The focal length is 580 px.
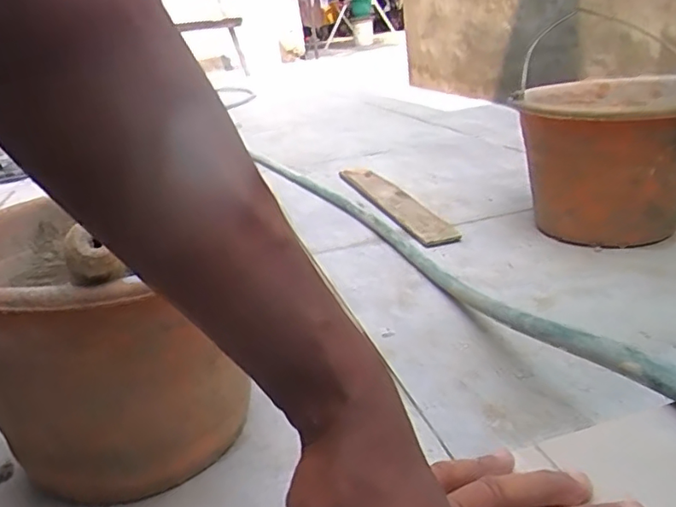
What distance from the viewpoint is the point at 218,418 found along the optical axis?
0.449 m

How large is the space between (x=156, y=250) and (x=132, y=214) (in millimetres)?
16

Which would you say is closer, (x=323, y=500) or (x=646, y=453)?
(x=323, y=500)

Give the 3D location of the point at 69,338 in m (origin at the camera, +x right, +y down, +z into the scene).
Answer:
(-0.164, 0.052, 0.353)

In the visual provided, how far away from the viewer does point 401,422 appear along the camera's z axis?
23.4 cm

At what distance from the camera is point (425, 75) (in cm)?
239.7

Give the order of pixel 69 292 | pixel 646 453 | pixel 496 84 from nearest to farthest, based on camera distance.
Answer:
pixel 646 453, pixel 69 292, pixel 496 84

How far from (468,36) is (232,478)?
195.4 cm

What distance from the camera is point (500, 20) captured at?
1.861m

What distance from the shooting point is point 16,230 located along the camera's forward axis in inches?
20.84

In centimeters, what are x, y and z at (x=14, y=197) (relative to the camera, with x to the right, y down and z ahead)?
(-82.4, -14.2, 147.3)

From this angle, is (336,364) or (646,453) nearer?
(336,364)

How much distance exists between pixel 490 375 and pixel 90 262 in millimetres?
367

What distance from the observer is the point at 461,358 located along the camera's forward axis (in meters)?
0.576

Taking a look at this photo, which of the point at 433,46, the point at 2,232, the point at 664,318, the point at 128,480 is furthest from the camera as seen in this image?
the point at 433,46

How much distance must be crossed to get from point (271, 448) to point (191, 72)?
1.083 ft

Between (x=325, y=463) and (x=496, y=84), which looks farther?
(x=496, y=84)

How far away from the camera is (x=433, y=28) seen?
88.58 inches

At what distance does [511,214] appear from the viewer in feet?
3.101

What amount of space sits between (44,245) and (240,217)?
402 mm

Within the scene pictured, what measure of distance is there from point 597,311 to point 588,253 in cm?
10.6

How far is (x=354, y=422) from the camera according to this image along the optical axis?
0.216 meters

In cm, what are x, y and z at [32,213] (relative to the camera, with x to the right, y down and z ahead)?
(-27.8, -3.6, 52.7)
